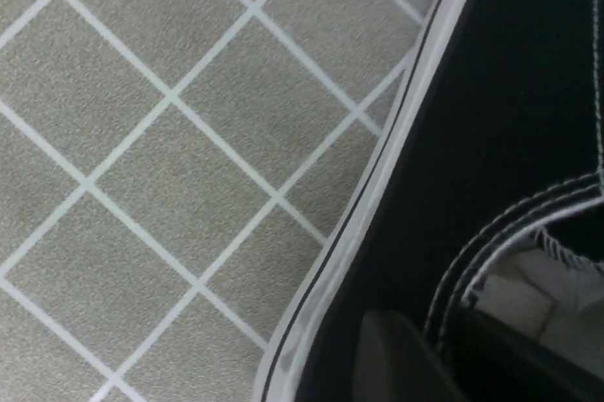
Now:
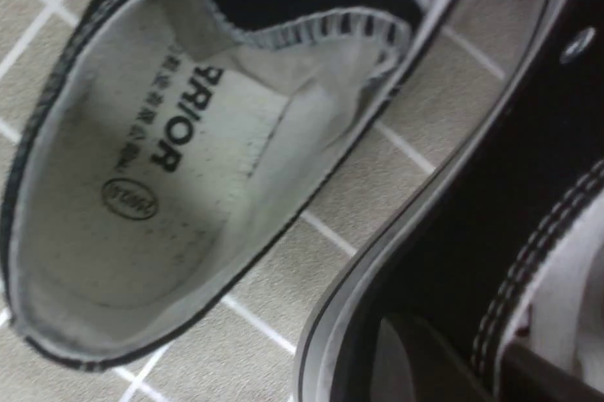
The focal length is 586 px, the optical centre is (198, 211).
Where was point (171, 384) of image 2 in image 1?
out of view
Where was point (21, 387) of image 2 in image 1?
out of view
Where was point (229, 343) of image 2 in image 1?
out of view
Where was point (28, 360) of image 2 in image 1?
out of view
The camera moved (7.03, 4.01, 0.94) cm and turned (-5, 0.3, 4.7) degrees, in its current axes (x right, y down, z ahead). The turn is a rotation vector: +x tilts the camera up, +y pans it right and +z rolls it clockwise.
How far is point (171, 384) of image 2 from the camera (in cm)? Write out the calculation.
In image 1: out of view, so can't triangulate
Estimated depth ≈ 19.5 cm
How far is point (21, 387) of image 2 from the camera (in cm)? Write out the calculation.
In image 1: out of view, so can't triangulate
Estimated depth ≈ 18.6 cm
